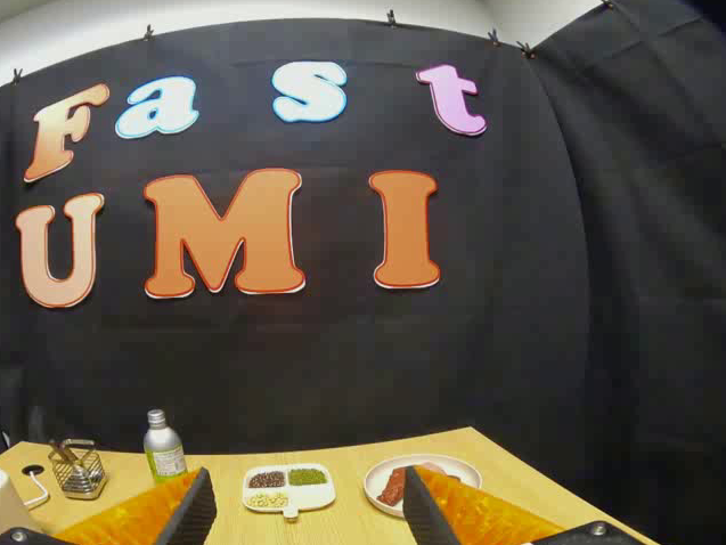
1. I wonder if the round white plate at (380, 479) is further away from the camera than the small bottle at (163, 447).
Yep.
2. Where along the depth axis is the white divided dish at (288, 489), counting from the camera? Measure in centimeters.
Looks like 51 cm.
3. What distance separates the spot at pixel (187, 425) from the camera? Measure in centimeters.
Depth: 74 cm.
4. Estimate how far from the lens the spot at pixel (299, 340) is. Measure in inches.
About 31 in from the camera.
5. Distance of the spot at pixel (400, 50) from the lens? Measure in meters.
Approximately 0.89 m.
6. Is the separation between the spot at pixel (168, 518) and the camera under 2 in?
Nope.
